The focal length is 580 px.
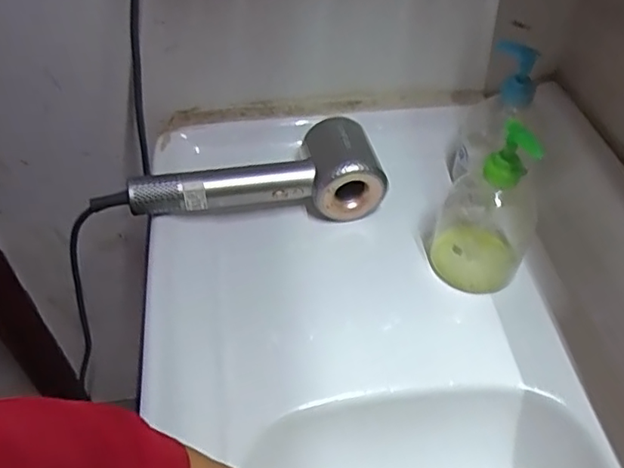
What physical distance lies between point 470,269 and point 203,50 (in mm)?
385

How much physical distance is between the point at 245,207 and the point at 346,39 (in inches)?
9.83

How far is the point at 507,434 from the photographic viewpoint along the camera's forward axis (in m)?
0.524

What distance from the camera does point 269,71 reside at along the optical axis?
0.733m

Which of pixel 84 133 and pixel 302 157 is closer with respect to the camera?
pixel 302 157

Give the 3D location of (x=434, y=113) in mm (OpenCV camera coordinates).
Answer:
(146, -143, 694)

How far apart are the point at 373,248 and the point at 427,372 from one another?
141mm

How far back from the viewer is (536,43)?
64.7cm

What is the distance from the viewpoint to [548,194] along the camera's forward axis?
65.3cm

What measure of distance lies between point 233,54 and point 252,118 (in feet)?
0.274

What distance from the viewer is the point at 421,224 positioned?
61.4 cm

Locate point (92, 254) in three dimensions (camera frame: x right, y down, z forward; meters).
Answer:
(-0.299, 0.028, 0.796)

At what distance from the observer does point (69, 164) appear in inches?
28.77

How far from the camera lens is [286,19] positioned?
2.109 feet

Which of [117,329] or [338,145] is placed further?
[117,329]

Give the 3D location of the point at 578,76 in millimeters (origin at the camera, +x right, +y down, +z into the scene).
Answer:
(289, -171, 635)

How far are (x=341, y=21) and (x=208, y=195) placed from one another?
0.251 meters

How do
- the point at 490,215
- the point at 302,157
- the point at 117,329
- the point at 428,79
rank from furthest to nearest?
1. the point at 117,329
2. the point at 428,79
3. the point at 302,157
4. the point at 490,215

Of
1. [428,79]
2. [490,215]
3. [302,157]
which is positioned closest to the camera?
[490,215]

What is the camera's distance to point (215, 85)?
748 millimetres

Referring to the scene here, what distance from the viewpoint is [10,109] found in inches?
26.20

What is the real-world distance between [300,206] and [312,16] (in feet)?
0.698
